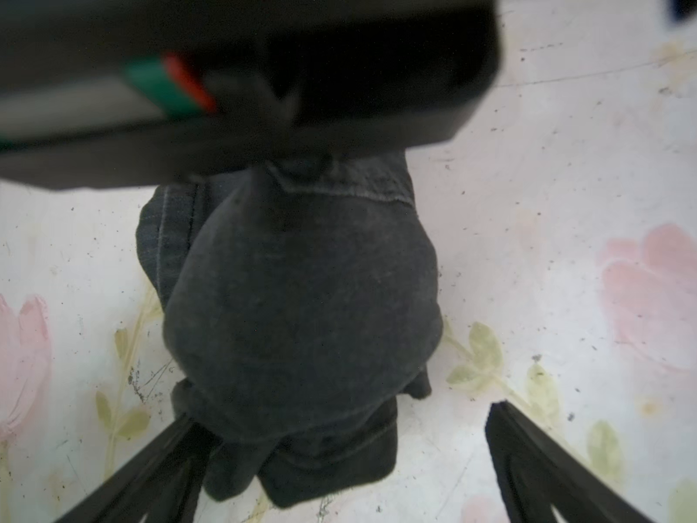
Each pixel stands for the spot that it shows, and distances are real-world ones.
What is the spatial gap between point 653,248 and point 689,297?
25 millimetres

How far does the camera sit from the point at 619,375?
141mm

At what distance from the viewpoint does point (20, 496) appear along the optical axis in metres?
0.229

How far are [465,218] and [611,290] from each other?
78 mm

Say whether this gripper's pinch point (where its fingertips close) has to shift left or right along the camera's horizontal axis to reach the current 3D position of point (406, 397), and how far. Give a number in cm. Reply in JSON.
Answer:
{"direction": "right", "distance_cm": 3.1}

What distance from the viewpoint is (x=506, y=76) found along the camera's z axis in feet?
0.548

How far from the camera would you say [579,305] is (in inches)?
5.81

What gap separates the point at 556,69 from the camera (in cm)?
16.0

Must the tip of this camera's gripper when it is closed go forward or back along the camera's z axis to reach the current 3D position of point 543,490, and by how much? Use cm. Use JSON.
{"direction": "back", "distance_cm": 2.1}

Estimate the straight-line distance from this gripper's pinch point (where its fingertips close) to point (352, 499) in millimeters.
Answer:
104

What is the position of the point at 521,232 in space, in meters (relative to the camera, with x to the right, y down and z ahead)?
(0.094, -0.015, 0.157)

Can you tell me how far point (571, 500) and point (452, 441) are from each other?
0.101 meters

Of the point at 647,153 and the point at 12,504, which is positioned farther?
the point at 12,504

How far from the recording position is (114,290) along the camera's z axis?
224mm

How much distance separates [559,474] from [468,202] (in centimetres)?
12.7

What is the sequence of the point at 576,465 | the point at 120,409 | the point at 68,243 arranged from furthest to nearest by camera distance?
the point at 68,243 > the point at 120,409 > the point at 576,465

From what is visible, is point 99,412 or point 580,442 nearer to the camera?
point 580,442

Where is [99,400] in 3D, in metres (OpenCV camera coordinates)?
(-0.183, 0.095, 0.218)

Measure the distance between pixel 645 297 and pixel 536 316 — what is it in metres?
0.049

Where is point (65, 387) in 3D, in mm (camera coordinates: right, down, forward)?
(-217, 90, 227)

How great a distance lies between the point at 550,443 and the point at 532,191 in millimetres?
125

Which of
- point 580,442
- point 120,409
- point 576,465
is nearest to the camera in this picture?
point 576,465

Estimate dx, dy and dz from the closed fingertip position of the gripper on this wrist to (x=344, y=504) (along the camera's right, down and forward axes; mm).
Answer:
(-4, 80, 71)

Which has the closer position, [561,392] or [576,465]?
[576,465]

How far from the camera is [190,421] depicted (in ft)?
0.285

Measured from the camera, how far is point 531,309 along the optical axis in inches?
6.02

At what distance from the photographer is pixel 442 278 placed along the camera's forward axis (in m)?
0.166
